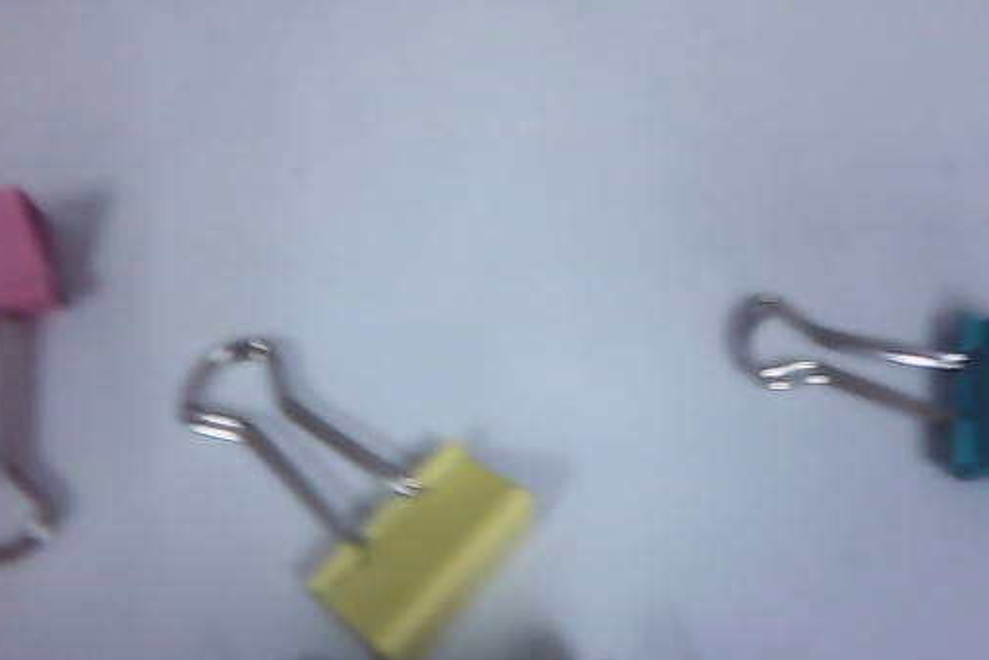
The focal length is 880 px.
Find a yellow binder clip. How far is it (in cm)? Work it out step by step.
Location: (401, 571)
Edges: (199, 361), (471, 589)
Size in pixels = √((471 − 199)² + (589 − 361)²) = 355 px
Physical size ≈ 4.3 cm
Distance = focal length × physical size / size in pixels = 880 × 4.3 / 355 = 10.7 cm
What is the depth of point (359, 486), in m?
0.10
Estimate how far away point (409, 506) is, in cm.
10.1
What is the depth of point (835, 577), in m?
0.11
